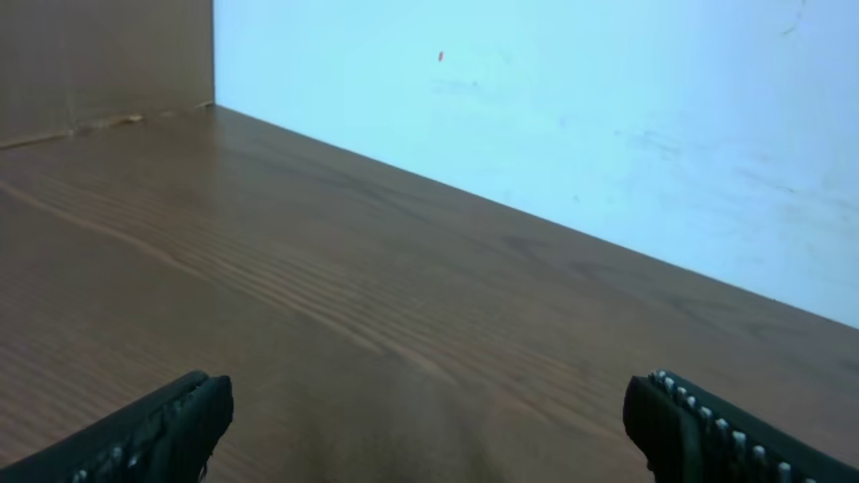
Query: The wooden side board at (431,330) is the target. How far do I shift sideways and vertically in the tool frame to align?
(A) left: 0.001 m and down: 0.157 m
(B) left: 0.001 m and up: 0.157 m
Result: A
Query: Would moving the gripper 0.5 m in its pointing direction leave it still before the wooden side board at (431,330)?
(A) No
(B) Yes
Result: A
